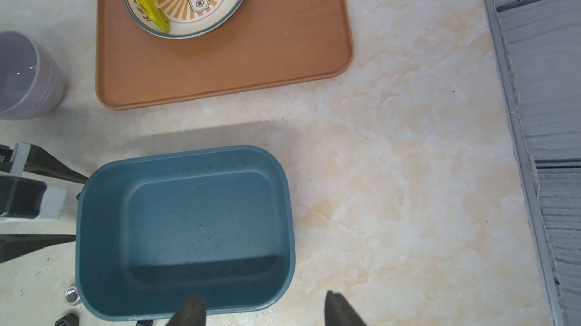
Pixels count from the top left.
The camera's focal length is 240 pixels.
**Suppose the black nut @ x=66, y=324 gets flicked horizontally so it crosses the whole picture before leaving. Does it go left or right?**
Right.

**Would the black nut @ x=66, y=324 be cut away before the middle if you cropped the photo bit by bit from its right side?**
No.

